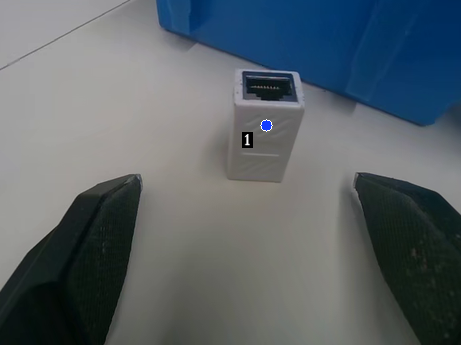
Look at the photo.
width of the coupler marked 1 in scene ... 2.0 centimeters
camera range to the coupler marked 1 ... 9.3 centimeters
